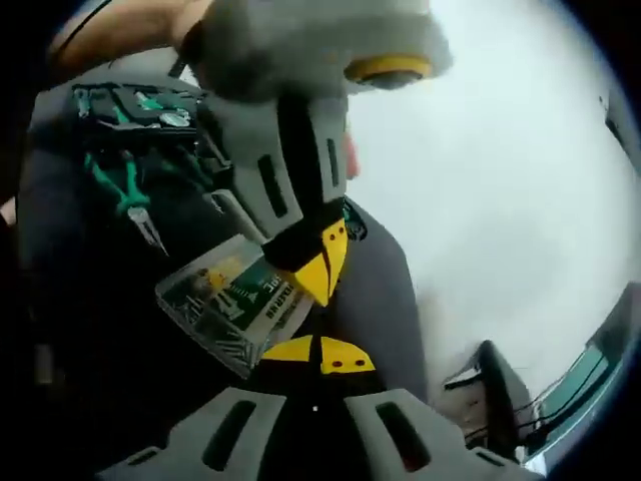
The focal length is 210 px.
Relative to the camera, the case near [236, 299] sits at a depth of 11.5 centimetres.
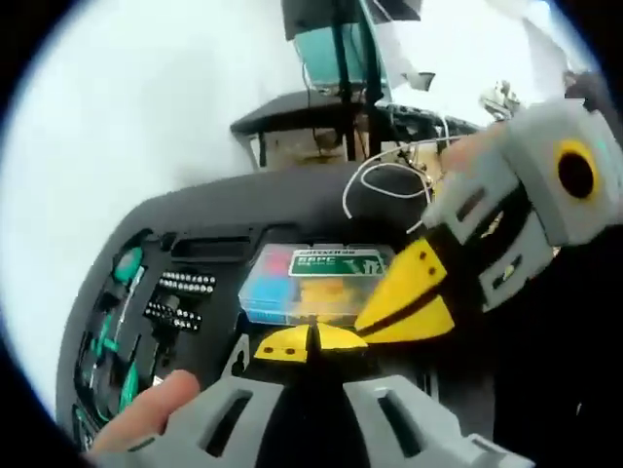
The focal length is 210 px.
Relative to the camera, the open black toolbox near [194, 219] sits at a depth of 25.5 centimetres.
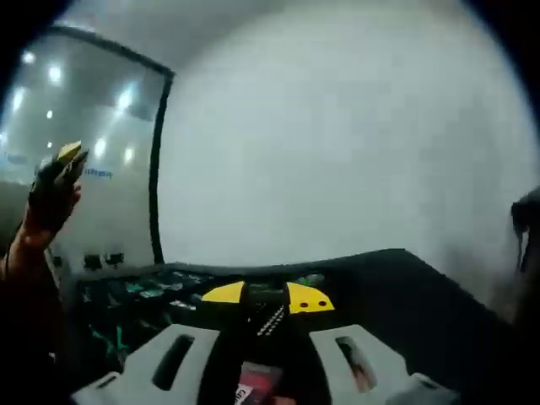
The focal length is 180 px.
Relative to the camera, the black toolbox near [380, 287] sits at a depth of 21.3 centimetres.
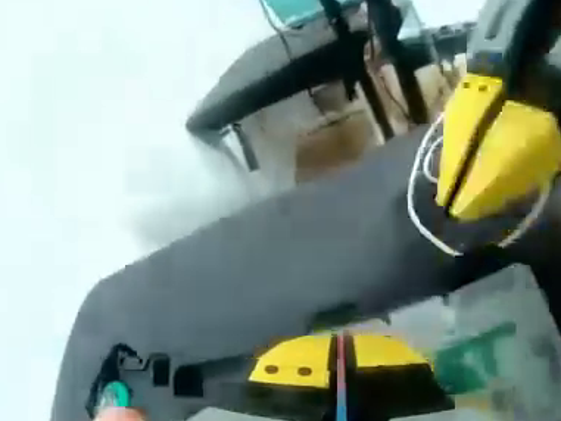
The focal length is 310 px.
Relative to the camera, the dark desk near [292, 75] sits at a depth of 83.1 centimetres.
